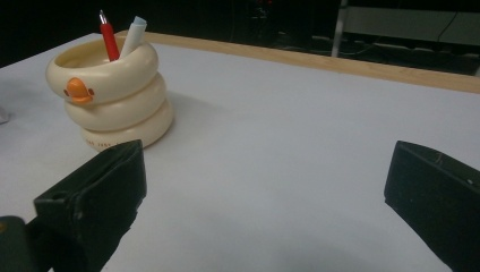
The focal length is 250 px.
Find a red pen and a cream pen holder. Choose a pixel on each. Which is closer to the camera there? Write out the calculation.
Red pen: at (105, 26), depth ~ 25.6 cm
Cream pen holder: at (112, 92), depth ~ 21.7 cm
Depths: 21.7 < 25.6
Closer: cream pen holder
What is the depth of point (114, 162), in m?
0.070
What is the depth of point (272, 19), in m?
1.931
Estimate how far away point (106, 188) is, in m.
0.065
